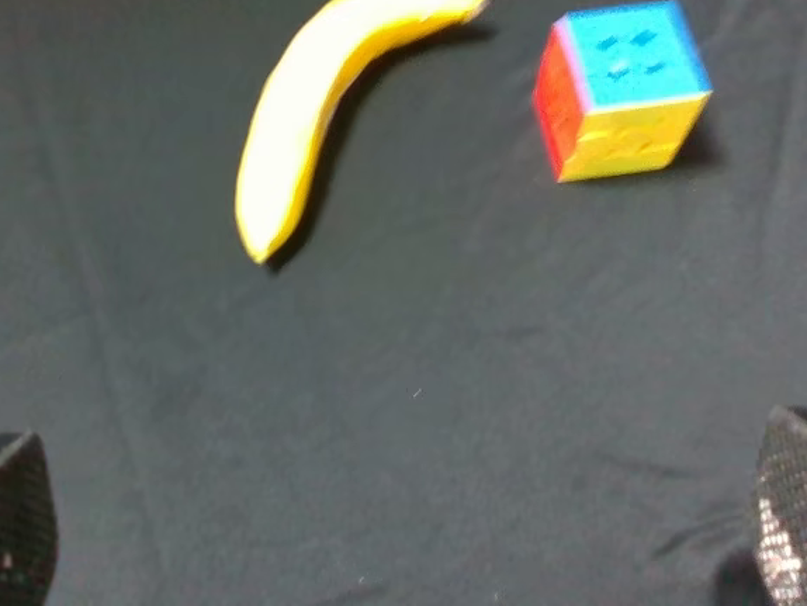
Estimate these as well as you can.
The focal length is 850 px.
In which direction and by how much should the end effector translate sideways to align with the banana at [402, 4]?
-> right 1.7 cm
Up or down in the image to point at the banana at [402, 4]?
Options: up | down
-> up
What distance along the pointing axis separates the jaws from the banana at [402, 4]?
Options: 8.3 cm | 4.0 cm | 35.4 cm | 17.2 cm
-> 35.4 cm
